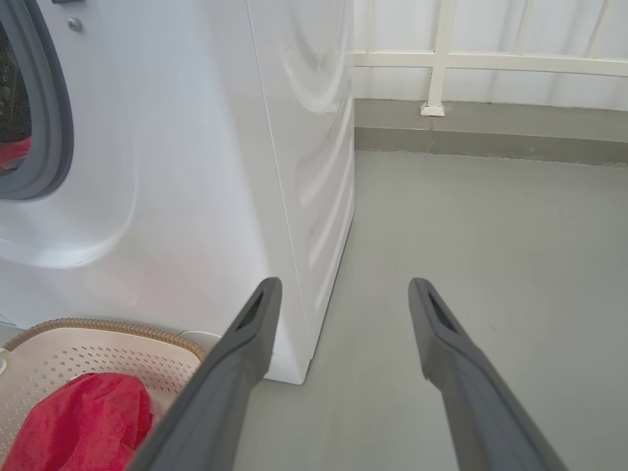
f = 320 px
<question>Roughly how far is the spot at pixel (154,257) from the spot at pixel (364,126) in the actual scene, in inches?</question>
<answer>approx. 29.0 inches</answer>
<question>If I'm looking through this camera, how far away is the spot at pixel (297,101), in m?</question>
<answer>approx. 0.280 meters</answer>
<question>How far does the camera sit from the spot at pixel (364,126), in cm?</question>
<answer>approx. 88.8 centimeters</answer>
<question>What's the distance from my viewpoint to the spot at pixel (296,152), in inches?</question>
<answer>approx. 11.5 inches</answer>
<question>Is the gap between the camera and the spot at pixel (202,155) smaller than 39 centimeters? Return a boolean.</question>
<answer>true</answer>
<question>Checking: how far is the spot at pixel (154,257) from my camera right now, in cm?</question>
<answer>approx. 28.9 centimeters</answer>
